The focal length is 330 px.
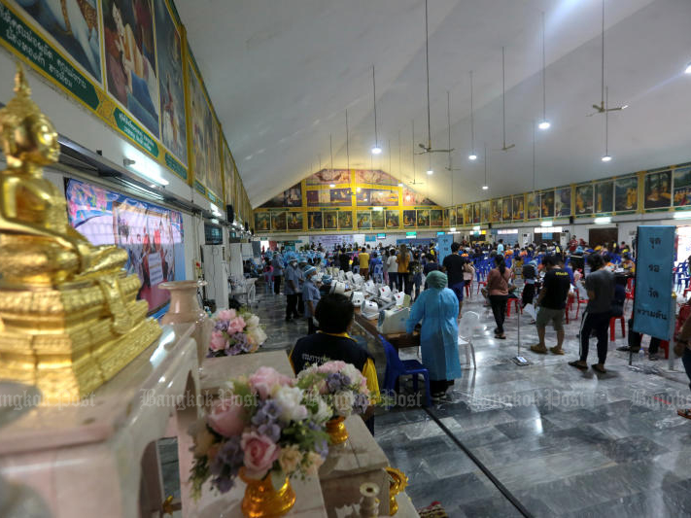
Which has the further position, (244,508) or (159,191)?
(159,191)

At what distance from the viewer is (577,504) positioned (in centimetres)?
268

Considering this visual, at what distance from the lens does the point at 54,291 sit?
73cm

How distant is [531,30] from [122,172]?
1189 centimetres

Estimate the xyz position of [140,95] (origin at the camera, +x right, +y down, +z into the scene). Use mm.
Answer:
(-1802, -1435, 2979)

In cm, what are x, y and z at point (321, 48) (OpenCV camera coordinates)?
(-41, -356, 566)

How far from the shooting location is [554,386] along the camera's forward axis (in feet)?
15.4

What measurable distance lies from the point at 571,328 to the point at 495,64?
9505 mm

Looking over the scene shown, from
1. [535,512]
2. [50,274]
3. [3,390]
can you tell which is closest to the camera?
[3,390]

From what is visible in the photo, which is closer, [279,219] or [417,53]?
[417,53]

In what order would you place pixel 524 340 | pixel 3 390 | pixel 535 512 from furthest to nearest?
pixel 524 340
pixel 535 512
pixel 3 390

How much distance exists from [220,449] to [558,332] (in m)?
6.29

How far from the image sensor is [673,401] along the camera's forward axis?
4.13 meters

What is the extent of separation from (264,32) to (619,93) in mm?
12699

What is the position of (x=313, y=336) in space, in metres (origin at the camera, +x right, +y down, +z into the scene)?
(-0.25, 0.62, 2.67)

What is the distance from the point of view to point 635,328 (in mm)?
5206

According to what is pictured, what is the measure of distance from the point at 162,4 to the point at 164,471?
4.83m

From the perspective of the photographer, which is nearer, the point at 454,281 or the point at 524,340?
the point at 524,340

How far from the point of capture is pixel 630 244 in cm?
1548

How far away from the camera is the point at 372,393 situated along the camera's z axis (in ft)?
8.14

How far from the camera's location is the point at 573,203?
717 inches

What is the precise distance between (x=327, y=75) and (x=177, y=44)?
143 inches

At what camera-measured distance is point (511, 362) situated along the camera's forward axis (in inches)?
220
